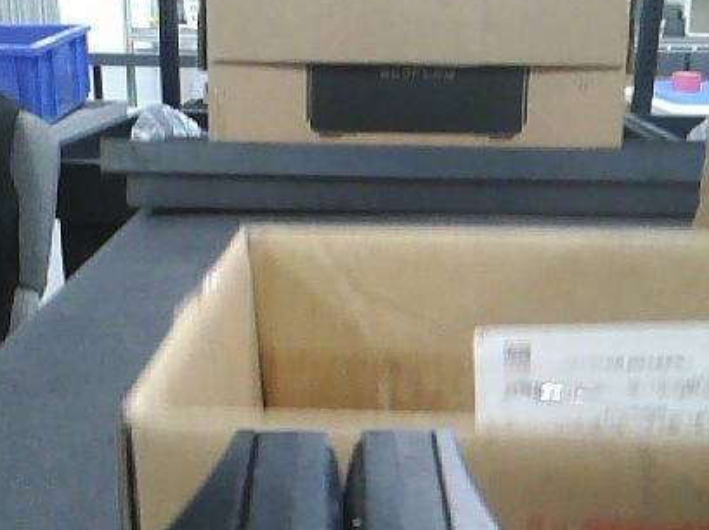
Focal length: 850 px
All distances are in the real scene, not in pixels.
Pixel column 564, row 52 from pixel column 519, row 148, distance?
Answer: 5.0in
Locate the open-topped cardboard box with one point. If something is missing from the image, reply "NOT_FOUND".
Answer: column 195, row 420
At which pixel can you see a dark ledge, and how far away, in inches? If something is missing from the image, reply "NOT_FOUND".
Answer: column 403, row 160, 36.1in
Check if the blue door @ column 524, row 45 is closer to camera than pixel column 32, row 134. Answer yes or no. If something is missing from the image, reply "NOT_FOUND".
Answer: NOT_FOUND
